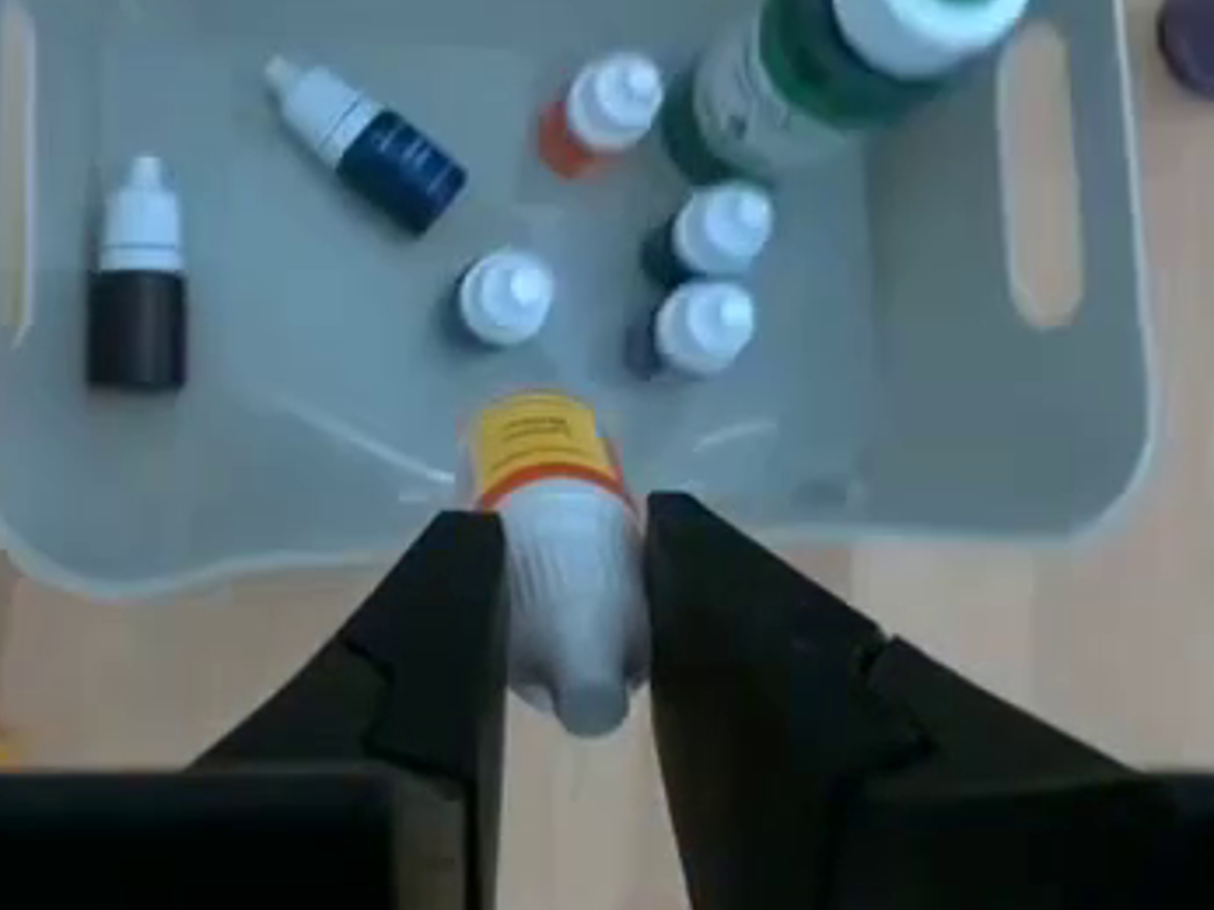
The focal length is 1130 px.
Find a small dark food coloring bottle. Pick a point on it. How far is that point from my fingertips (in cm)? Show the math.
Where the fingertips would meet: pixel (572, 536), depth ≈ 10.9 cm
Small dark food coloring bottle: pixel (141, 309), depth ≈ 22.6 cm
Ahead = object depth − fingertip depth = 22.6 − 10.9 = 11.7 cm
Right of the fingertips ≈ -7.5 cm
Down from the fingertips ≈ -2.5 cm
Total distance = √(ahead² + right² + down²) = √(11.7² + (-7.5)² + (-2.5)²) = 14.1 cm
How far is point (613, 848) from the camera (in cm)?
24.7
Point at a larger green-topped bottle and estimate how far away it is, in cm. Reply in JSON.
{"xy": [900, 1], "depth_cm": 17.7}
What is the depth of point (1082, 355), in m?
0.206
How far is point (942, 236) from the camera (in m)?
0.246
